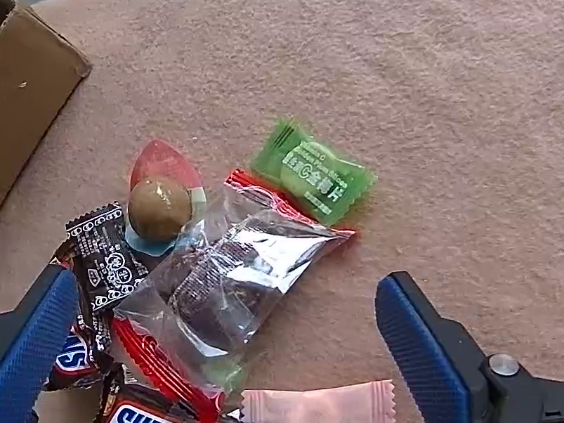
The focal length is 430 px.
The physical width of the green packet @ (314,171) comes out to 2 cm.
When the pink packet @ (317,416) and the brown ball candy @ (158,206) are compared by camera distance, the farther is the brown ball candy.
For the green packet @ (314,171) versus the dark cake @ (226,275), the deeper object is the green packet.
